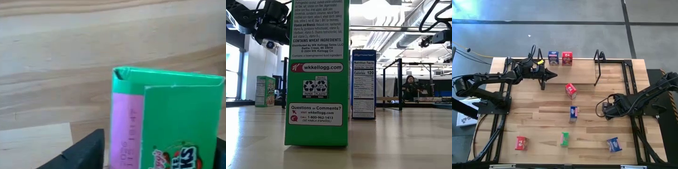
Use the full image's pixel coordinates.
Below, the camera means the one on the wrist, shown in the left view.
The green box located at (178, 145) within 9 cm of the fingers' ends? Write 1 for yes and 0 for no. -> 1
